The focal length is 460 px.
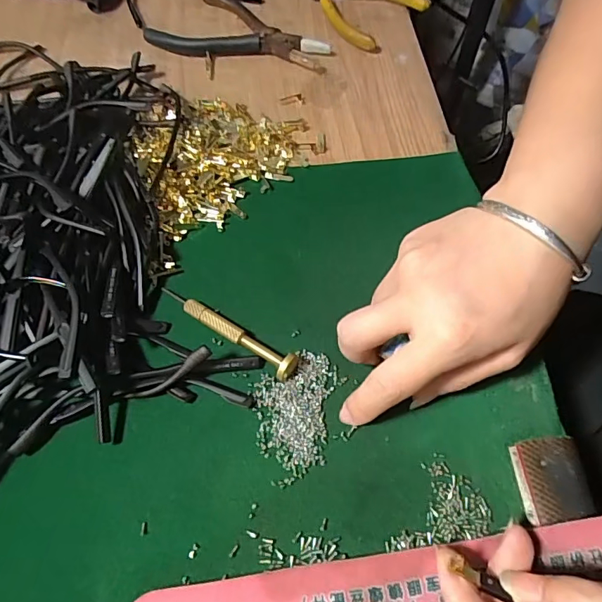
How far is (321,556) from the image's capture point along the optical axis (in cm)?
21.2

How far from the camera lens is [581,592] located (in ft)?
0.53

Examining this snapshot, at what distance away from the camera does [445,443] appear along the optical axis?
0.774ft

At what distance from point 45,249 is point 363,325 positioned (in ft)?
0.63

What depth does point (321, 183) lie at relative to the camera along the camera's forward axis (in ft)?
1.05

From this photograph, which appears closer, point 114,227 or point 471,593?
point 471,593

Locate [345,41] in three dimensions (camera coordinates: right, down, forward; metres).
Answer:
(0.037, -0.217, 0.387)

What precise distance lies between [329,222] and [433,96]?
0.14 m

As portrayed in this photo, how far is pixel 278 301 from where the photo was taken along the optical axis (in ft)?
0.91

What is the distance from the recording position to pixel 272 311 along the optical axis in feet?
0.90

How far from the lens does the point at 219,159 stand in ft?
1.06

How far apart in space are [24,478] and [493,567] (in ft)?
0.73

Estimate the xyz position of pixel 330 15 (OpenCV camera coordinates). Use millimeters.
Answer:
(26, -245, 397)

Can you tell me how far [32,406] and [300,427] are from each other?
14.5 centimetres

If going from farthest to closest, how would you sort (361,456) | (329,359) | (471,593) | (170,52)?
(170,52) → (329,359) → (361,456) → (471,593)

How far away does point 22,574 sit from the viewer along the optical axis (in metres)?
0.22

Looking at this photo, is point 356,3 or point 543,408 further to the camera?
point 356,3

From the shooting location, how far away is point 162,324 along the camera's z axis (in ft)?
0.88

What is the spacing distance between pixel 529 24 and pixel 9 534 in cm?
141.0

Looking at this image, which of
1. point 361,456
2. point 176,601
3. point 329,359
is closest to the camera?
point 176,601

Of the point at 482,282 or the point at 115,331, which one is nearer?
the point at 482,282

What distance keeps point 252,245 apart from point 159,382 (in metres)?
0.10

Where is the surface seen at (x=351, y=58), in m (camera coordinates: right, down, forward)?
(0.042, -0.200, 0.382)
